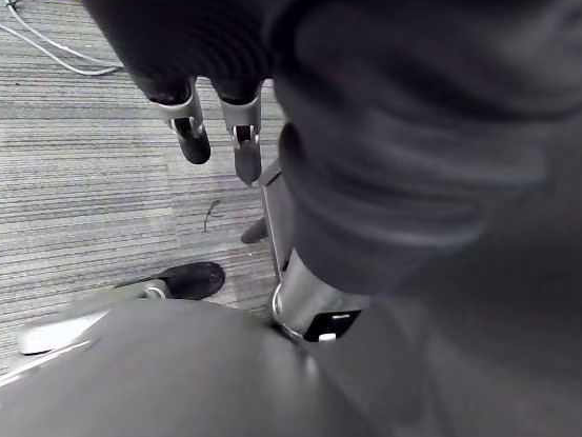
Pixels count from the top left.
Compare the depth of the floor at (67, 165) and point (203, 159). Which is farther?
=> floor at (67, 165)
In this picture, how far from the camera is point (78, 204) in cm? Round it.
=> 52
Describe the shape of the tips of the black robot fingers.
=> Rounded
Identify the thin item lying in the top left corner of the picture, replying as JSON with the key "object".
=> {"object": "cable"}
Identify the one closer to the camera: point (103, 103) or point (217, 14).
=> point (217, 14)
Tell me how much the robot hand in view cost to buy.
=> The photo can't show what the robot hand cost.
